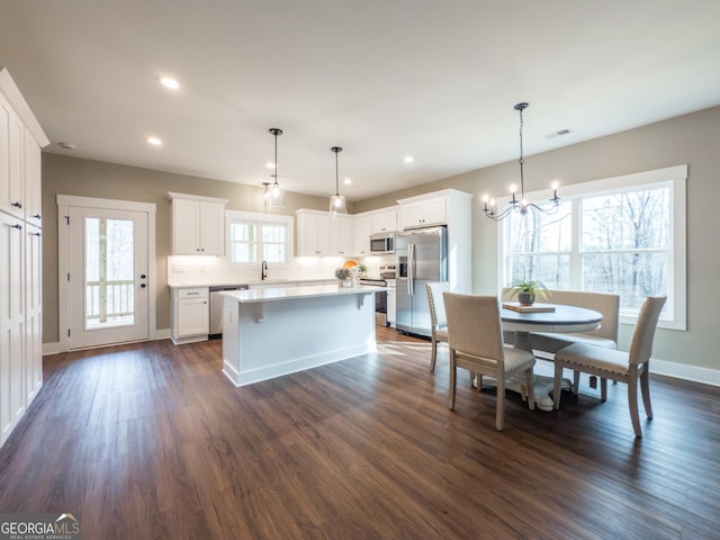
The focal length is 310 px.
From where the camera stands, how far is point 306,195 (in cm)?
667

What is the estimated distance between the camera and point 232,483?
1755 millimetres

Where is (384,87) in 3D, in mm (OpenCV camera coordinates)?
(210, -1588, 2703)

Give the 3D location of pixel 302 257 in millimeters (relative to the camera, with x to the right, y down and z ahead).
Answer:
(-1227, -274, 6594)

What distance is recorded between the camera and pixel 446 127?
11.5 feet

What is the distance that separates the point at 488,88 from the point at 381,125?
3.75 ft

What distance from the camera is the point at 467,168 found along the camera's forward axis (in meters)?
5.00

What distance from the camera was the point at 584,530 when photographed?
1.43m

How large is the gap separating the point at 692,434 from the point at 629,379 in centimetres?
58

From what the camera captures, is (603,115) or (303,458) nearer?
(303,458)

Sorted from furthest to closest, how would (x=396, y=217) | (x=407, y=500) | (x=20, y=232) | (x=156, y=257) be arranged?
(x=396, y=217)
(x=156, y=257)
(x=20, y=232)
(x=407, y=500)

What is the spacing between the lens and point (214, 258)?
557 cm

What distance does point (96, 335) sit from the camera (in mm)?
4539

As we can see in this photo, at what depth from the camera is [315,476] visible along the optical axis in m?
1.82

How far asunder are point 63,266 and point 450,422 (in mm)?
5326

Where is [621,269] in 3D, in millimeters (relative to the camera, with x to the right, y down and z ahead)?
(3155, -7, 3754)

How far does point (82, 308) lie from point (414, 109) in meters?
5.16

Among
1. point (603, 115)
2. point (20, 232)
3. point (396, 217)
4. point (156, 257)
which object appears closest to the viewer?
point (20, 232)

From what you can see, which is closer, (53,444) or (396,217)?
(53,444)

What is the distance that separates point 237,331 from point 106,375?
1.67 meters

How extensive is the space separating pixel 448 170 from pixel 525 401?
3.66 meters

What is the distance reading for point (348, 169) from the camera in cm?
501

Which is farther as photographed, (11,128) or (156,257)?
(156,257)
